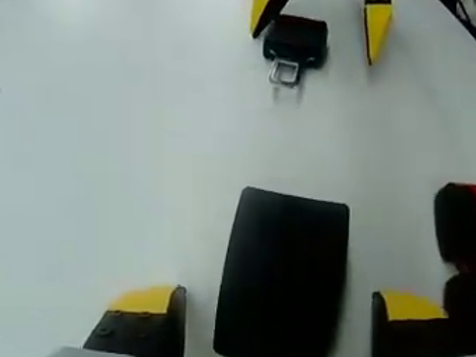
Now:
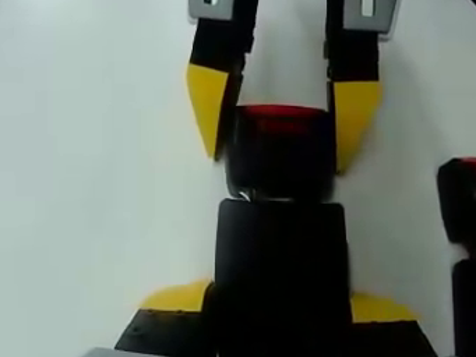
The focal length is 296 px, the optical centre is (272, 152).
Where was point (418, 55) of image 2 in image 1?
[423, 90]
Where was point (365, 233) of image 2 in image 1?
[361, 244]
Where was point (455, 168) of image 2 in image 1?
[452, 191]
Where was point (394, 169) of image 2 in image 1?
[393, 189]
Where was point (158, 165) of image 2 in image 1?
[174, 163]
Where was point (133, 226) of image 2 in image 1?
[143, 215]
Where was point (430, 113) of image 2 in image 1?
[431, 142]
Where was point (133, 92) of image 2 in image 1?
[156, 97]
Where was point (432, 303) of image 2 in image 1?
hidden
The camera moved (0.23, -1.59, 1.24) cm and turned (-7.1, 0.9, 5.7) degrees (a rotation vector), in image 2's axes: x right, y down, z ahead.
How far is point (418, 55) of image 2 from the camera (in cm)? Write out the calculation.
Same point in image 1: (423, 90)
Lens distortion: too large to triangulate
Depth by eye ≈ 21.3 cm
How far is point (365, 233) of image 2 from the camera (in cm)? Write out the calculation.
Same point in image 1: (361, 244)
Lens distortion: too large to triangulate
Depth by eye ≈ 14.3 cm
